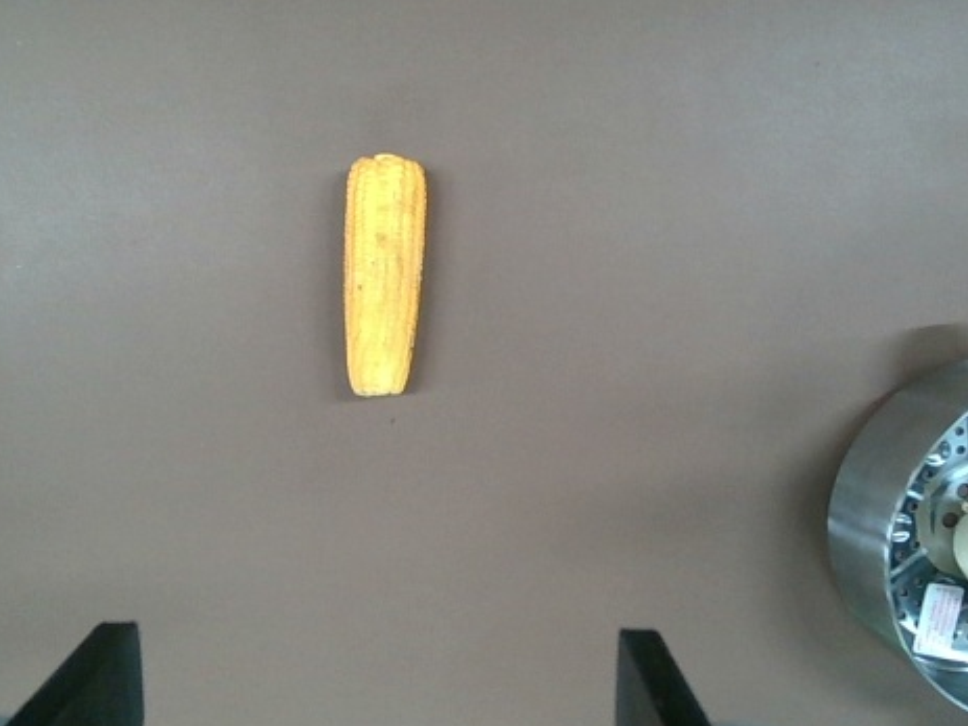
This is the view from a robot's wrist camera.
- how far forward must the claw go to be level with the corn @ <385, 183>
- Estimated 14.2 in.
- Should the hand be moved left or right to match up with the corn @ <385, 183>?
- Left!
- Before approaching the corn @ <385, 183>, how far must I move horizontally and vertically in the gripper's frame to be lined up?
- It's 0.8 in left and 4.9 in up.
